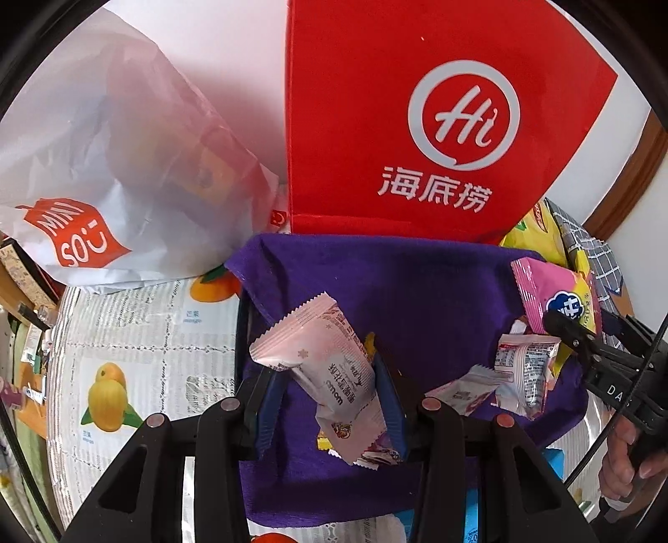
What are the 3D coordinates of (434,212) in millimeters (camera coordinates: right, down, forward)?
(87, -64, 194)

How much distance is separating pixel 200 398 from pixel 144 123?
18.9cm

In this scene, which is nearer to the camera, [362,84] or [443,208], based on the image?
[362,84]

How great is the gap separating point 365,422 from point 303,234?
0.515 feet

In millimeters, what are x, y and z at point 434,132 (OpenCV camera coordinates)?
(67, -101, 131)

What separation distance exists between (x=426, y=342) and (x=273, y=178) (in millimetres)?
217

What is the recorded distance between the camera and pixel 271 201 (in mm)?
236

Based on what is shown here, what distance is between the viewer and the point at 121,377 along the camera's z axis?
0.527 feet

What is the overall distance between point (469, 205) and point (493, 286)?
0.354 ft

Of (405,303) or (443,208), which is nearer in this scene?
(443,208)

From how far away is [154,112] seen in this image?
0.301 ft

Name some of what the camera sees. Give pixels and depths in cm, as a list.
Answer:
- purple cloth (417, 292): 22.7 cm
- pale pink wrapped snack (330, 368): 9.8 cm

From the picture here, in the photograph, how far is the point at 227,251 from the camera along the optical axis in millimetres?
202

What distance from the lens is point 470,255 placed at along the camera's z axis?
0.228m

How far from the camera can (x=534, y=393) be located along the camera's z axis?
141 millimetres

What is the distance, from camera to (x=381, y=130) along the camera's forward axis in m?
0.133

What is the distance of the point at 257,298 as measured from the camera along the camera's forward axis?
185 millimetres
